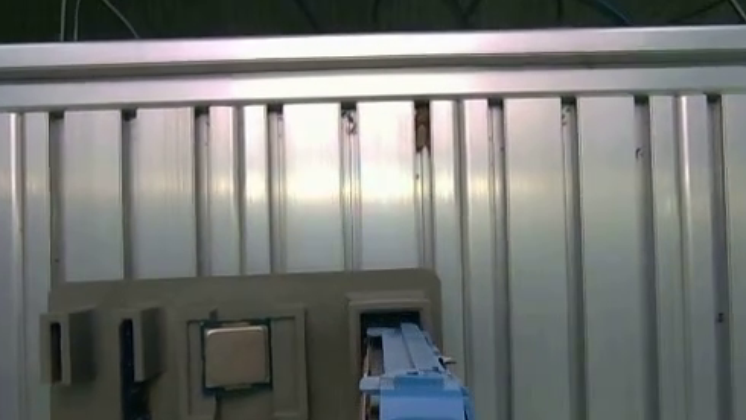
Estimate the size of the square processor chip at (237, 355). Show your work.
Real size ≈ 3.3 cm
Edges: (237, 323), (237, 388)
Size in pixels = 388 - 323 = 65 px
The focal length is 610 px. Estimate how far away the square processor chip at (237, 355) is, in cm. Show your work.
Depth = focal length * real size / size in pixels = 610 * 3.3 / 65 = 31.0 cm
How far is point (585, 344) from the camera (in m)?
0.326
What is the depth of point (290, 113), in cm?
32.9
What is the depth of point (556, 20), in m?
1.176
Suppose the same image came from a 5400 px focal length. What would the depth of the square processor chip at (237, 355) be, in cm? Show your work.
Depth = focal length * real size / size in pixels = 5400 * 3.3 / 65 = 274.2 cm
